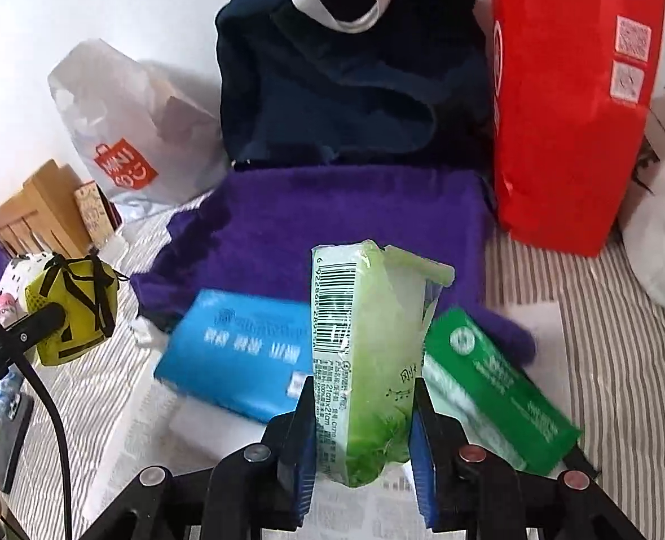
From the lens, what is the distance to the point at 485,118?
0.348 meters

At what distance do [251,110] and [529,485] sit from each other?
0.531m

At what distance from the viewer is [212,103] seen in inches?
21.42

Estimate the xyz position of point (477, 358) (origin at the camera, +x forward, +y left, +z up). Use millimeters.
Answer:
(201, -91, -55)

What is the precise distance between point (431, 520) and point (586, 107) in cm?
27.0

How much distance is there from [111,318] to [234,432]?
0.153 m

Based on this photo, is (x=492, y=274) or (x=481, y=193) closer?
(x=492, y=274)

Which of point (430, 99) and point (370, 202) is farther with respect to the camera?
point (370, 202)

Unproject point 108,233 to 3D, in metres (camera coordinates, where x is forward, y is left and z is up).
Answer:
(0.816, 0.625, 0.113)

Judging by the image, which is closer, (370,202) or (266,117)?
(370,202)

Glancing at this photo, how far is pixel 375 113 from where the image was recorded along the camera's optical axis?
0.415 meters

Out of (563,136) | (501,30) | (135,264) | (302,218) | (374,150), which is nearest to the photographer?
(563,136)

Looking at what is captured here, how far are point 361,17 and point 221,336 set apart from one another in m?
0.321

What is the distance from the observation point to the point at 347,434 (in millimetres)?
87

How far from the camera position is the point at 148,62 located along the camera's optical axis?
0.502 metres

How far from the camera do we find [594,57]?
6.05 inches

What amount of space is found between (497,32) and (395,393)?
1.167 ft

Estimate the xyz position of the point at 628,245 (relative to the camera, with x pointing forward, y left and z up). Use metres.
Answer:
(0.247, -0.286, 0.032)

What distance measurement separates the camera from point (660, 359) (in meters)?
0.183

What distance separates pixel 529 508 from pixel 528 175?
266 millimetres

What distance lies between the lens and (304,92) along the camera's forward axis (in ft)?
1.429

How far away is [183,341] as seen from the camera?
239 millimetres

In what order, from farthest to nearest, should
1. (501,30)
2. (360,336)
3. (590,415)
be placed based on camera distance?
1. (501,30)
2. (590,415)
3. (360,336)
